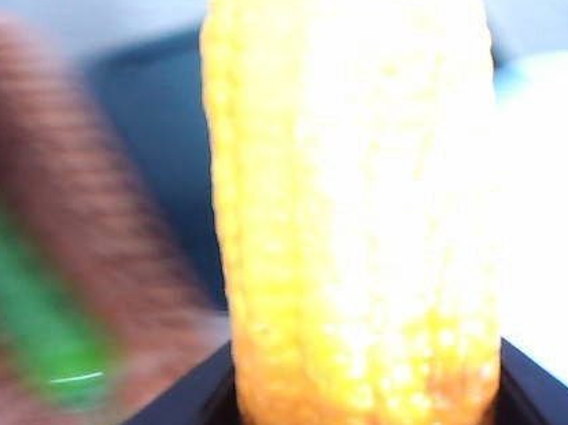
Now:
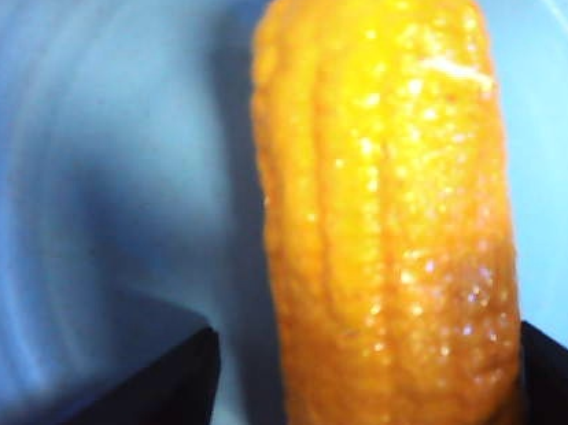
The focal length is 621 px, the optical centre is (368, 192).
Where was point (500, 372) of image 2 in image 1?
moved
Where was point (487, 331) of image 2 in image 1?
moved
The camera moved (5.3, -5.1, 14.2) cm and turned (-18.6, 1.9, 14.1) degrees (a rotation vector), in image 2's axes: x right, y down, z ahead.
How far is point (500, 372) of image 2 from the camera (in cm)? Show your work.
In image 1: it moved, so can't triangulate
Estimated depth ≈ 10.5 cm
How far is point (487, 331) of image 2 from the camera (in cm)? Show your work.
In image 1: it moved, so can't triangulate
Estimated depth ≈ 10.4 cm
